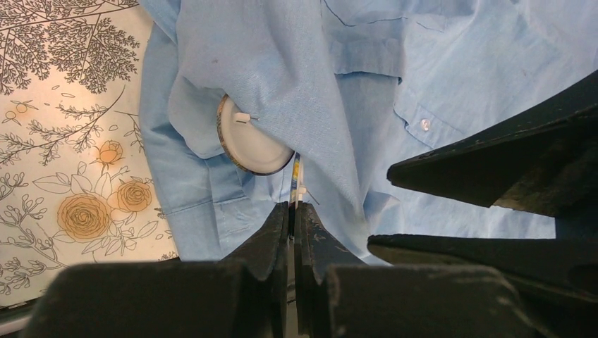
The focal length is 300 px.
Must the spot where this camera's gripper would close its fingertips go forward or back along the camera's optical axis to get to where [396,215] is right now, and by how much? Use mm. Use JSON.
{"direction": "forward", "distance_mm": 99}

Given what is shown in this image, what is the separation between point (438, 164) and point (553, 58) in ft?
0.943

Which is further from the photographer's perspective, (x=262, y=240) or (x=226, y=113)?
(x=226, y=113)

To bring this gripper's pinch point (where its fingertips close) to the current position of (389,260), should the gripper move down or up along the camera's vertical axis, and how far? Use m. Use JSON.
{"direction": "down", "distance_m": 0.019}

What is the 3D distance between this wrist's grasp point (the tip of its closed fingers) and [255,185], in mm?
107

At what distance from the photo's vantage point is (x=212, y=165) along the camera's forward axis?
0.789 feet

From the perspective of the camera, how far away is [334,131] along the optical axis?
136 mm

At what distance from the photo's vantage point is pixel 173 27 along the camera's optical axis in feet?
0.675

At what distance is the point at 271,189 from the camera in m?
0.248

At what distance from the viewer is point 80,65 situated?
0.231m

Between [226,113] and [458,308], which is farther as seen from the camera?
[226,113]

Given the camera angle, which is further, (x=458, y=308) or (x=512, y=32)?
(x=512, y=32)

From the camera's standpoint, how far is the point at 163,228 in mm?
258

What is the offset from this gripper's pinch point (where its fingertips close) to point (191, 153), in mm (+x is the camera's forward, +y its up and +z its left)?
(88, 34, 83)

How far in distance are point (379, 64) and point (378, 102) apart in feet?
0.090

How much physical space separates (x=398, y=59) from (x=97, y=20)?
8.94 inches

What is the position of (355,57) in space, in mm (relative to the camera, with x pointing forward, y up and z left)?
(216, 82, -39)

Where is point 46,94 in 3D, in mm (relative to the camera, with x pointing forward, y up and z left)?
(228, 60, 193)

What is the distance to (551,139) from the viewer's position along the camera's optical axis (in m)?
0.108

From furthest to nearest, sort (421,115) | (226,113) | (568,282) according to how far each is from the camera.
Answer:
(421,115) → (226,113) → (568,282)

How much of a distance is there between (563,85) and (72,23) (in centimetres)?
46.0

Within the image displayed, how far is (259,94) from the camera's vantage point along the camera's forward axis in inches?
5.06

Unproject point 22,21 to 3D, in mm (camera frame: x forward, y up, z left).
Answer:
(220, 110, 203)

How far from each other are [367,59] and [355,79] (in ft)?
0.053

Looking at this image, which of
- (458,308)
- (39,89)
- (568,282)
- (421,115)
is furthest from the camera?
(421,115)

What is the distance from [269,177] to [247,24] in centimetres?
12.5

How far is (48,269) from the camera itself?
243 millimetres
